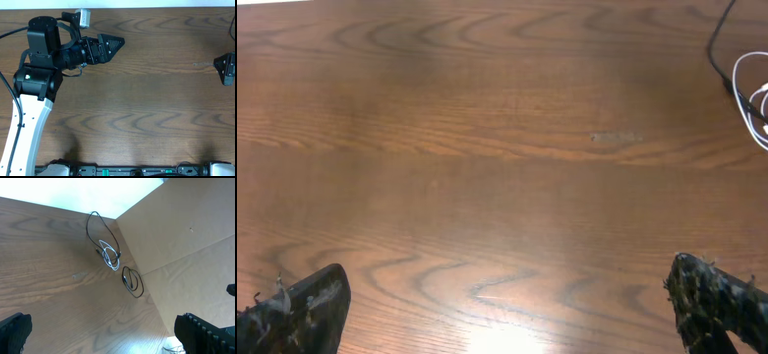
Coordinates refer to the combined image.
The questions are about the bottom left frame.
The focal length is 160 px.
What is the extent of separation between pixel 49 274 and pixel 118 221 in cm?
68.5

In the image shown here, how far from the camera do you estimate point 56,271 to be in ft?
1.73

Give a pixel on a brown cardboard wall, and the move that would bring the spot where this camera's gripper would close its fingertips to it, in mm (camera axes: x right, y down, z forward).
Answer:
[191, 236], offset (394, -186, 767)

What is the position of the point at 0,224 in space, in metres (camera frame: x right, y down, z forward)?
(-0.343, -0.123, 0.436)

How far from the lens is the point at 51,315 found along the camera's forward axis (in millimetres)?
451

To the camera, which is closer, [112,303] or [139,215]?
[112,303]

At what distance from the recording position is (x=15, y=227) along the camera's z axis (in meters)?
0.47

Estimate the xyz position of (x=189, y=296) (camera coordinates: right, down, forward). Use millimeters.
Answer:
(397, 169, 912)

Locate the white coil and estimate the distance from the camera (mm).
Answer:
(110, 256), 836 mm

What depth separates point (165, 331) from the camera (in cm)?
98.0

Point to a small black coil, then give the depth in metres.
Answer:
(132, 282), 0.910 metres

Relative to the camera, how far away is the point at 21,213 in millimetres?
509

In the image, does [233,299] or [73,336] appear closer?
[73,336]

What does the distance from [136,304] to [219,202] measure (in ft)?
2.06

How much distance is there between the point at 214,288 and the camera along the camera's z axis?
33.42 inches

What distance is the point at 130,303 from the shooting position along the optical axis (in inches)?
31.53

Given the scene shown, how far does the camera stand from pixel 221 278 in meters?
0.83

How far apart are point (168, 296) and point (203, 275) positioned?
0.22 metres

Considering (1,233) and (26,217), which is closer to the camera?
(1,233)

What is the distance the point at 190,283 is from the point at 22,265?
2.700 ft
